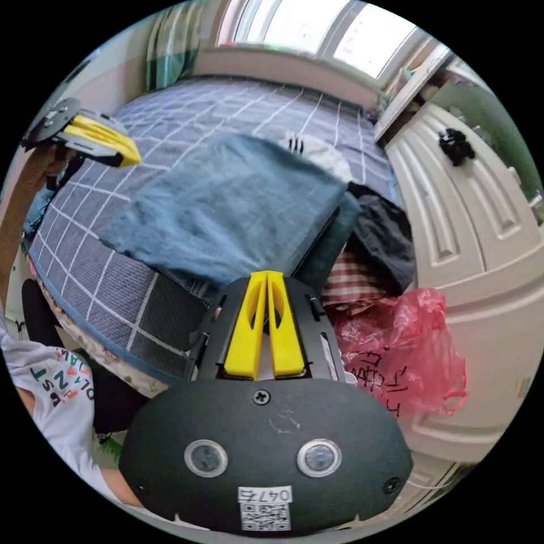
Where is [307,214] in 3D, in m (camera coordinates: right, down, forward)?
(0.049, -0.084, 0.212)

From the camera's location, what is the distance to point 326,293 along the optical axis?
0.34 meters

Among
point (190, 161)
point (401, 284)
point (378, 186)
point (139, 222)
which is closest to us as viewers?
point (139, 222)

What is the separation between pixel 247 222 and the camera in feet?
0.67

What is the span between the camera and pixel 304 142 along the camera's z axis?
43.1 centimetres

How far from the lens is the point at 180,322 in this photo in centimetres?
33.3

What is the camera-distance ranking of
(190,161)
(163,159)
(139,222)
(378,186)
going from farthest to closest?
(378,186) → (163,159) → (190,161) → (139,222)

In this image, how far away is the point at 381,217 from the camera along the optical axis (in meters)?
0.33

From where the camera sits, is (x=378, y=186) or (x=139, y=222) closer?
(x=139, y=222)

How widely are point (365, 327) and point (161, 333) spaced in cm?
49.0

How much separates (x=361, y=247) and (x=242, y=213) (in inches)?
10.61

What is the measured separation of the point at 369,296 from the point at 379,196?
0.889ft

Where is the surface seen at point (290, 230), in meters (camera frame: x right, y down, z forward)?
(0.023, -0.058, 0.206)

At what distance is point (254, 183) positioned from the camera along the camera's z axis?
225 mm

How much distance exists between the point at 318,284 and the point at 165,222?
0.24 meters

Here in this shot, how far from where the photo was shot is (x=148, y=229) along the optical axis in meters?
0.19

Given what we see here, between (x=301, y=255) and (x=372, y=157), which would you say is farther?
(x=372, y=157)

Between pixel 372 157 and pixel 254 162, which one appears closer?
pixel 254 162

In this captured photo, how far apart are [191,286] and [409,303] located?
1.582 feet

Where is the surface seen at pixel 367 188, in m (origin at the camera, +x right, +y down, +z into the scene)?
(0.258, -0.234, 0.353)

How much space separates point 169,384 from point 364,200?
67.4 cm

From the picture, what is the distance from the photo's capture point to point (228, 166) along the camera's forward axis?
240 millimetres

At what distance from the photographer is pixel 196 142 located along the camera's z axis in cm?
47.6
